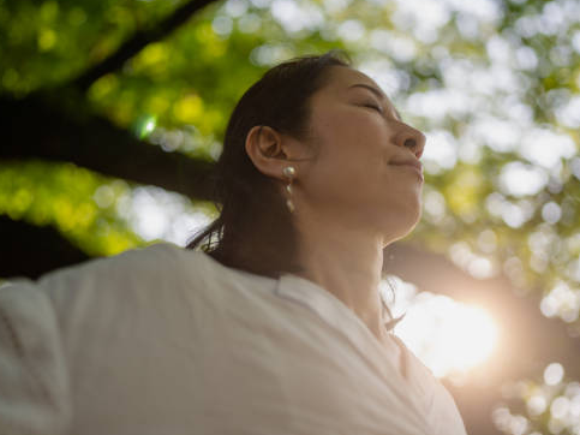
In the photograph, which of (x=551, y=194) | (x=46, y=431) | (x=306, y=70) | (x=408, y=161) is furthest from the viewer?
(x=551, y=194)

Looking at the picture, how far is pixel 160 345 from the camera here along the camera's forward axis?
1.09 m

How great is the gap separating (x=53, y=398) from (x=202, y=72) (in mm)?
6276

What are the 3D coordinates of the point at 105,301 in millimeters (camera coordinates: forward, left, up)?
(1093, 341, -154)

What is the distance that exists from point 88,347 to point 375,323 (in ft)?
2.77

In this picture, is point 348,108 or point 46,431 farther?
point 348,108

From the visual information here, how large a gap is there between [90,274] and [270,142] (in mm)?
891

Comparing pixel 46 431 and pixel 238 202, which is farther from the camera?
pixel 238 202

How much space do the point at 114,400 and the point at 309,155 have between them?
1004mm

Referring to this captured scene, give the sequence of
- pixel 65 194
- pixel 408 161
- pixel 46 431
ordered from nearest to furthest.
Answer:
pixel 46 431 < pixel 408 161 < pixel 65 194

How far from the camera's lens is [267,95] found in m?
2.05

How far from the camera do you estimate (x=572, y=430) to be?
6.67 meters

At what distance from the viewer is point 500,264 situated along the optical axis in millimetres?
7075

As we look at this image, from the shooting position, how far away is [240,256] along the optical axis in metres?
1.59

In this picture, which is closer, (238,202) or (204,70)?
(238,202)

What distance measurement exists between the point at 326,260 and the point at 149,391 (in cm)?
71

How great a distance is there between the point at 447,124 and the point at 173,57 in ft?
11.2

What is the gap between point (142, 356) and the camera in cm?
106

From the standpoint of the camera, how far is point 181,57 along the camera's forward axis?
268 inches

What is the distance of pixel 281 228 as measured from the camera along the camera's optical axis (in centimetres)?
169

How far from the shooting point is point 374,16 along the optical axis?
7.11 m

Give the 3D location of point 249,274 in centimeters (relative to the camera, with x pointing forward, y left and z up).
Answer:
(142, 10, -14)

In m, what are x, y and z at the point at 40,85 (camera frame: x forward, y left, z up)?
(6.04, 2.52, 1.33)
